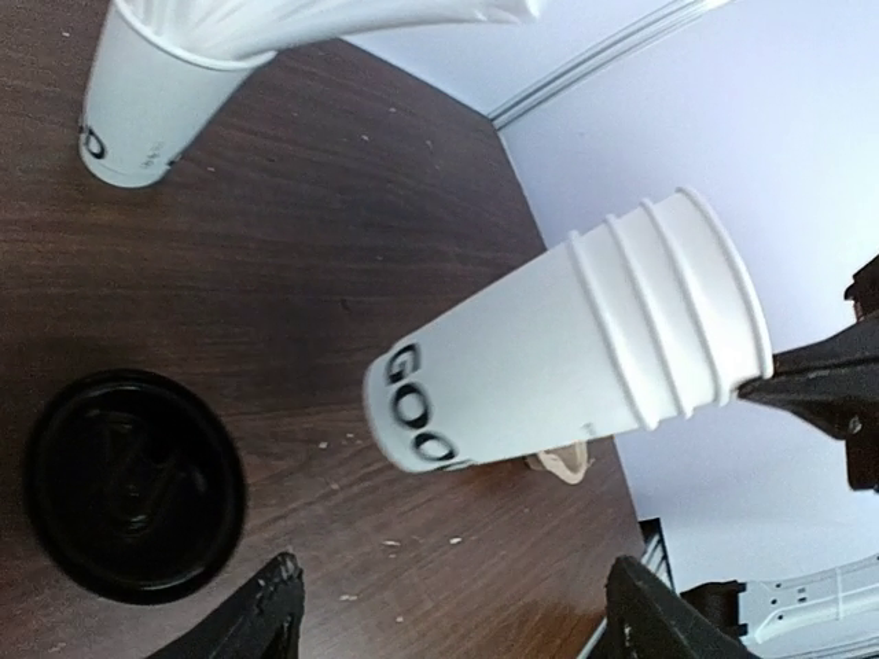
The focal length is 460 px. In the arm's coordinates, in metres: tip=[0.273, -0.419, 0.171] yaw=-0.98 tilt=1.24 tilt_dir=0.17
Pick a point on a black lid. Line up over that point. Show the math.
Black lid: pixel (135, 479)
Spot straight below the gripper: (203, 580)
Gap right in the picture ~ -0.048 m
Gap up in the picture ~ 0.030 m
Picture right, in the arm's axes = (cos(yaw), sin(yaw)) = (cos(-0.98), sin(-0.98)) = (0.557, -0.830)
Picture up, in the arm's axes = (-sin(yaw), cos(yaw)) = (0.830, 0.557)
Move = gap right * picture right + gap up * picture up = -0.048 * (0.557, -0.830) + 0.030 * (0.830, 0.557) = (-0.002, 0.057) m
New position = tip + move = (0.273, -0.419) + (-0.002, 0.057) = (0.271, -0.362) m
Length of the move = sqrt((-0.002)**2 + 0.057**2) = 0.057 m
Lined up already (within 0.02 m)? 0.057 >= 0.02, so no
